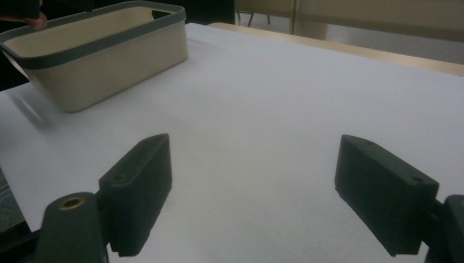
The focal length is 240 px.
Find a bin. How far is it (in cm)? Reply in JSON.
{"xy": [103, 54], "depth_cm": 34.5}
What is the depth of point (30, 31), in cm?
40.7
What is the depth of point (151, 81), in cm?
41.6
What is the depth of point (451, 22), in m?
0.882
